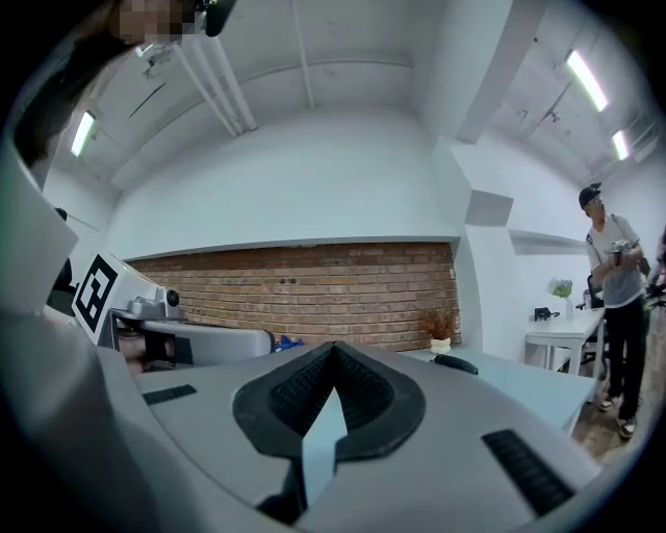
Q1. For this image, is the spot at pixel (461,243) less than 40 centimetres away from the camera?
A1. No.

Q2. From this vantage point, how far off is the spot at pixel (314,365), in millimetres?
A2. 87

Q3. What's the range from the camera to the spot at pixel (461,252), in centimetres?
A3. 84

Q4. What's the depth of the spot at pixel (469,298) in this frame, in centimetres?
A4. 76

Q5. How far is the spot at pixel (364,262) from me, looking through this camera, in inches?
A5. 38

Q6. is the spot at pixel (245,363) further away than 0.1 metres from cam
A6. No.

